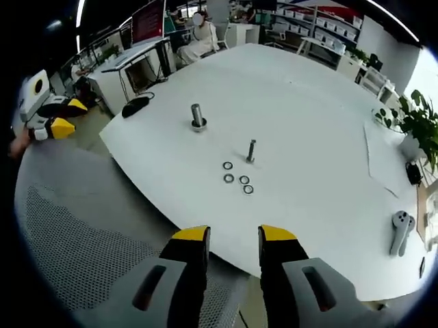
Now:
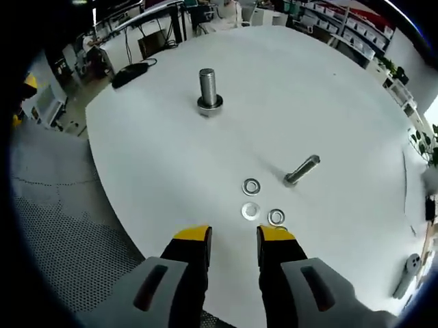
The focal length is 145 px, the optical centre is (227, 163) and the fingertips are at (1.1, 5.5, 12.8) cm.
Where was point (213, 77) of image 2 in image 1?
[199, 108]
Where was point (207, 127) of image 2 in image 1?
[198, 139]
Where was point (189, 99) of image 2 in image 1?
[184, 122]
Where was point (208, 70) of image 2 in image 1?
[196, 104]
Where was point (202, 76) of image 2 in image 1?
[193, 109]
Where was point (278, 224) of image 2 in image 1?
[246, 184]
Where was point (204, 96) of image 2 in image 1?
[195, 120]
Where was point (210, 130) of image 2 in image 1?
[201, 140]
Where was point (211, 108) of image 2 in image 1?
[200, 126]
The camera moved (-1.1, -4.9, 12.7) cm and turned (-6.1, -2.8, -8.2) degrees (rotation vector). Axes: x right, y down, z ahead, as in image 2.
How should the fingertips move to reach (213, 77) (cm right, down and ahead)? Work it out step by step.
Match in image 1: (199, 108)
Lens distortion: too large to triangulate
Depth ≈ 14.9 cm
Right of the camera ≈ -1.7 cm
Down from the camera ≈ -10.2 cm
Offset = (right, down, depth) − fingertips = (-1.7, -10.2, 14.9) − (1.1, 5.5, 12.8) = (-2.8, -15.7, 2.1) cm
If I closed now, would that point be between the fingertips? no
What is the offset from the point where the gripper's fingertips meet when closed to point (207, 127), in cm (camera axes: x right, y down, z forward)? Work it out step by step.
Match in image 1: (198, 139)
Lens distortion: small
Corrected for the turn = (198, 139) rotated by (6.1, 2.8, 8.2) degrees = (210, 120)
Parallax in y = 120 − 127 = -7 px, too small to triangulate
Depth ≈ 18.8 cm
Right of the camera ≈ -2.7 cm
Down from the camera ≈ -4.8 cm
Offset = (right, down, depth) − fingertips = (-2.7, -4.8, 18.8) − (1.1, 5.5, 12.8) = (-3.8, -10.3, 6.0) cm
If I closed now, would that point be between the fingertips? no
